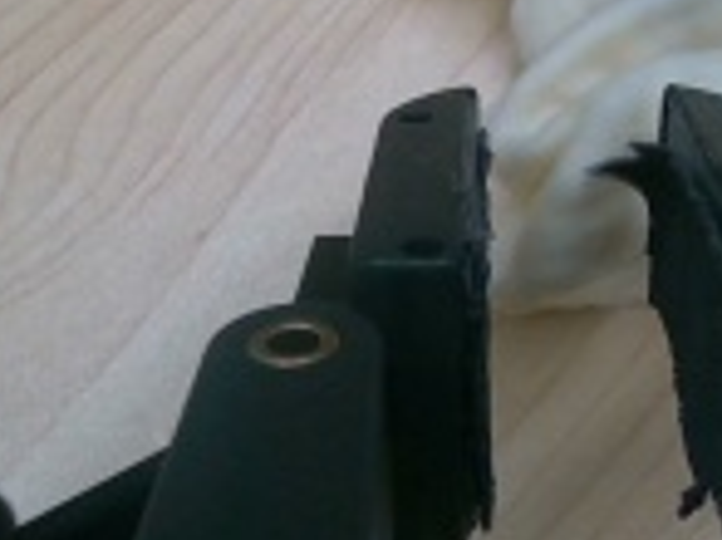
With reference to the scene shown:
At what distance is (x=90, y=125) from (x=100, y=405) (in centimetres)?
4.2

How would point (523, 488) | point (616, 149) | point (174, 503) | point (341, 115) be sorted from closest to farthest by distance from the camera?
point (174, 503), point (616, 149), point (523, 488), point (341, 115)

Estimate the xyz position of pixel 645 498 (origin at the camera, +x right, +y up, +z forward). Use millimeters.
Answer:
(36, -29, 134)

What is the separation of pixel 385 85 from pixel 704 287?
80mm

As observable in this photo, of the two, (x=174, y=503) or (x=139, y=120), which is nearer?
(x=174, y=503)

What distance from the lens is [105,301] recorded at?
15.1 cm

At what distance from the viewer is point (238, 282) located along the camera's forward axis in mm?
150

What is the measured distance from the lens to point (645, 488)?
134mm

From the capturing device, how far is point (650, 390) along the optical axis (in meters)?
0.139

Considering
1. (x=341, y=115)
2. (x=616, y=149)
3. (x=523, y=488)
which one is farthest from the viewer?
(x=341, y=115)

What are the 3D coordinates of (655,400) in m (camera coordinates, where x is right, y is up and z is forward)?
(0.039, -0.017, 0.138)

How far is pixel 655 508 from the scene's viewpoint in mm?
134

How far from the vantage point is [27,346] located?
150 millimetres

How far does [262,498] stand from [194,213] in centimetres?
9.5

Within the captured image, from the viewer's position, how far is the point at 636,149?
108mm

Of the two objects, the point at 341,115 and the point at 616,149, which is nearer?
the point at 616,149

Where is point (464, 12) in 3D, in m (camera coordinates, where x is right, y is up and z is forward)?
(0.016, 0.040, 0.161)

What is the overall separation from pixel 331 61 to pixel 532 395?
5.9 cm

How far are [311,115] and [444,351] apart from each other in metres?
0.083

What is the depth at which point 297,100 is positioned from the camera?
0.159 meters

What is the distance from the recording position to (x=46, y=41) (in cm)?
16.7

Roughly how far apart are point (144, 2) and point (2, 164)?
0.107ft
